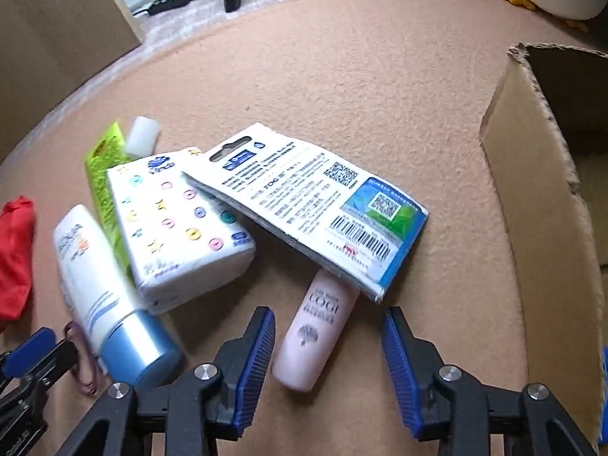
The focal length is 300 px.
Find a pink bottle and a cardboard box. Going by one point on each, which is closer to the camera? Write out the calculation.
Pink bottle: pixel (313, 333), depth ≈ 11.5 cm
Cardboard box: pixel (547, 211), depth ≈ 8.6 cm
Comparison: 8.6 < 11.5
Answer: cardboard box
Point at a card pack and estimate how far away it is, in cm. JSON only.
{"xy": [311, 201], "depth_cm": 12.5}
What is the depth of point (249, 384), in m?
0.08
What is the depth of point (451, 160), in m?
0.14
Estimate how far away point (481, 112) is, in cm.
14.8
